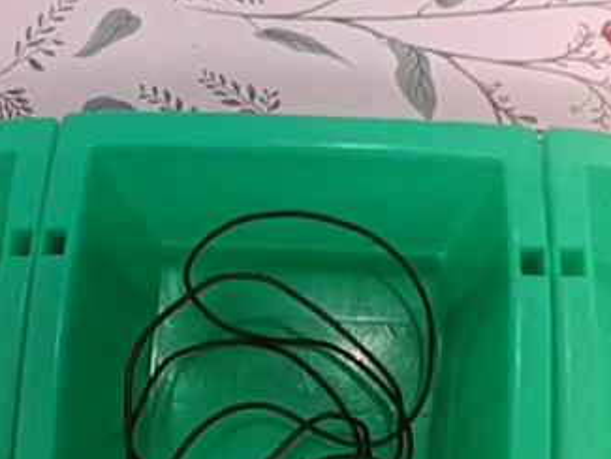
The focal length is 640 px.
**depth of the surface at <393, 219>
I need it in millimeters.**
188 millimetres

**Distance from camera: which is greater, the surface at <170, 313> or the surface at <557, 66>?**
The surface at <557, 66>

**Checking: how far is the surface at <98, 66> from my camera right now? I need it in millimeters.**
254 millimetres

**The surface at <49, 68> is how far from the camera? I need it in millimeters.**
255 millimetres

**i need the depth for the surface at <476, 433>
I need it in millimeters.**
158 millimetres

